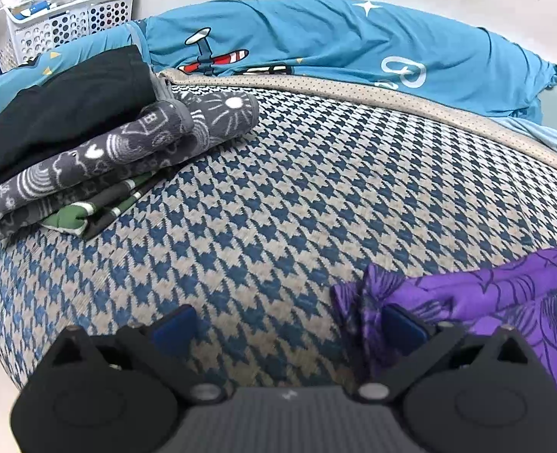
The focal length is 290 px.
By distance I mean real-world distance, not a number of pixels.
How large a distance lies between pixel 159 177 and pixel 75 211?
0.312 ft

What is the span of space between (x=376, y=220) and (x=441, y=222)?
2.38 inches

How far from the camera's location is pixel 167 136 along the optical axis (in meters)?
0.210

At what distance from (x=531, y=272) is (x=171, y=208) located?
291mm

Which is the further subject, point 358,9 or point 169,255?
point 358,9

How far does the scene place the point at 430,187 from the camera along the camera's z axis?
24.5 cm

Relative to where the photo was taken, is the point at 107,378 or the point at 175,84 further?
the point at 175,84

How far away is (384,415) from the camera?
0.155 feet

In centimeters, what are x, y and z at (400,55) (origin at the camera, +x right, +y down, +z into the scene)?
(18.9, -27.4, 36.3)

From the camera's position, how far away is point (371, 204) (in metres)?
0.234

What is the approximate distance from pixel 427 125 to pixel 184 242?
34.3cm

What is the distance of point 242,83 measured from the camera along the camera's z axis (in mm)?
448

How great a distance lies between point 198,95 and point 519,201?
36.3cm

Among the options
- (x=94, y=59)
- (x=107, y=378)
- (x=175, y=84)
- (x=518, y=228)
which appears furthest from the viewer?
(x=175, y=84)

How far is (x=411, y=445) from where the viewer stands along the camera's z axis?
38 millimetres

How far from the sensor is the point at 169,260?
189 mm

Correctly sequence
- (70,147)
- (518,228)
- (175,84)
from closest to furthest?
(70,147), (518,228), (175,84)

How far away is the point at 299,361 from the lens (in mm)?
139

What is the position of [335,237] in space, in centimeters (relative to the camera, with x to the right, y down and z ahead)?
(4.2, 0.8, 20.7)

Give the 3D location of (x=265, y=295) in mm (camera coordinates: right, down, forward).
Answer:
(-8, 42, 172)

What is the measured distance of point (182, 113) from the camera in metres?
0.211

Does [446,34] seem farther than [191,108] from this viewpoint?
Yes

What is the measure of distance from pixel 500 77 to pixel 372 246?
1.274 feet
